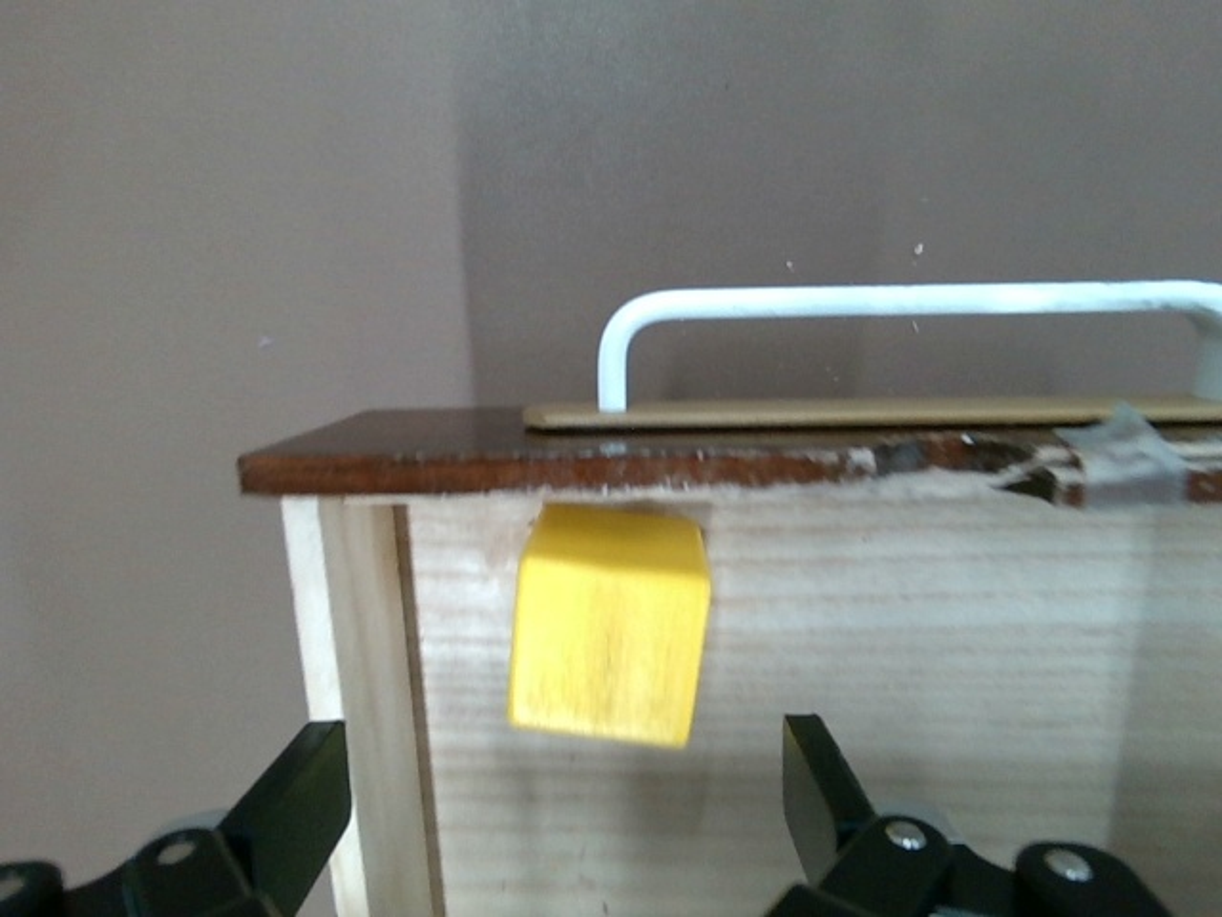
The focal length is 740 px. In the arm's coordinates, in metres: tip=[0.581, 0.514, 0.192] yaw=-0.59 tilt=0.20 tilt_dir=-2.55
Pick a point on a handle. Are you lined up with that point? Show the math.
Handle: at (1194, 297)
Where the gripper would land: (579, 667)
Error right in the image ≈ 0.145 m
Error up in the image ≈ 0.090 m
Image right, in the arm's axes = (cos(yaw), sin(yaw)) = (cos(-0.59), sin(-0.59)) = (0.831, -0.556)
Image up, in the arm's axes = (-sin(yaw), cos(yaw)) = (0.556, 0.831)
Move = error right * image right + error up * image up = 0.145 * (0.831, -0.556) + 0.090 * (0.556, 0.831) = (0.171, -0.006) m
Target = tip + move = (0.581, 0.514) + (0.171, -0.006) = (0.752, 0.508) m
Distance to move = sqrt(0.171^2 + (-0.006)^2) = 0.171 m
Lined up (within 0.02 m)? 0.171 >= 0.02, so no
